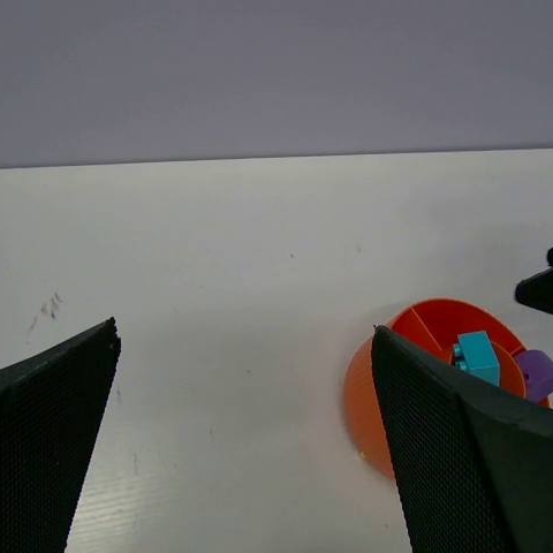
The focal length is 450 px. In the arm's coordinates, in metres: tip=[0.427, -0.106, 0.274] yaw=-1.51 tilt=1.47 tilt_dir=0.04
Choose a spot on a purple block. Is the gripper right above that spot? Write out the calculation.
Purple block: pixel (544, 377)
Where the gripper would land: (193, 476)
Offset right in the picture: about 0.250 m
Offset up in the picture: about 0.061 m
Picture right, in the arm's axes = (cos(yaw), sin(yaw)) = (cos(-1.51), sin(-1.51)) = (0.061, -0.998)
Picture up, in the arm's axes = (-sin(yaw), cos(yaw)) = (0.998, 0.061)
Move = offset right * picture right + offset up * picture up = 0.250 * (0.061, -0.998) + 0.061 * (0.998, 0.061) = (0.076, -0.246) m
Goal = tip + move = (0.427, -0.106) + (0.076, -0.246) = (0.503, -0.352) m
Distance to move = sqrt(0.076^2 + (-0.246)^2) = 0.257 m
Lined up (within 0.02 m)? 0.257 >= 0.02, so no
